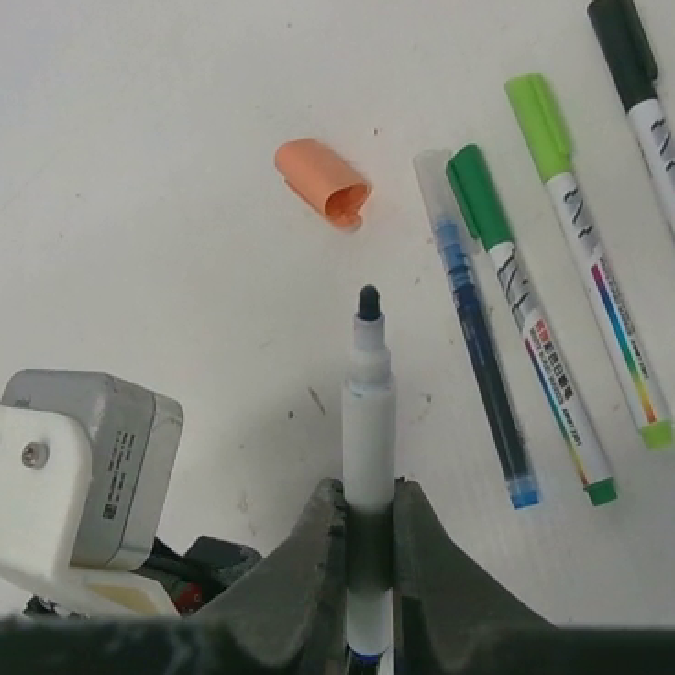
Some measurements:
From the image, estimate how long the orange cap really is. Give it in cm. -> about 4.2 cm
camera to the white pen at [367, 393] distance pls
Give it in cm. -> about 11.6 cm
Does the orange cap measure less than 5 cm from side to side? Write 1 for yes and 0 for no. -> 1
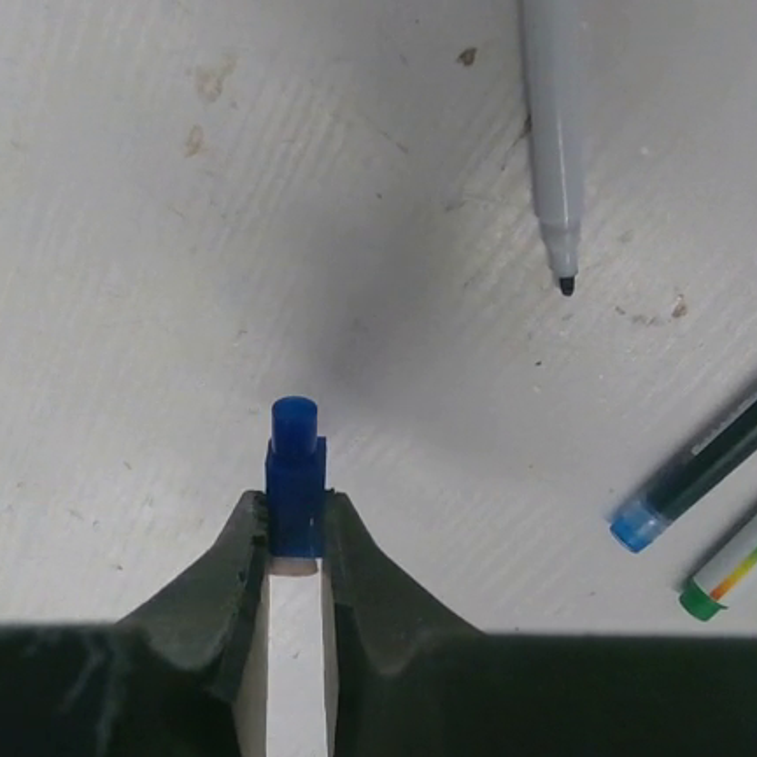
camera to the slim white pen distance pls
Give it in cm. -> about 14.4 cm
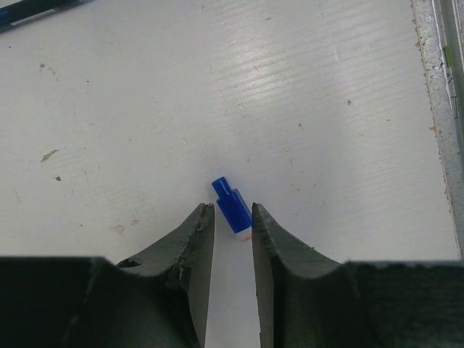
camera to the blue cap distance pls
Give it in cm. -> about 16.8 cm
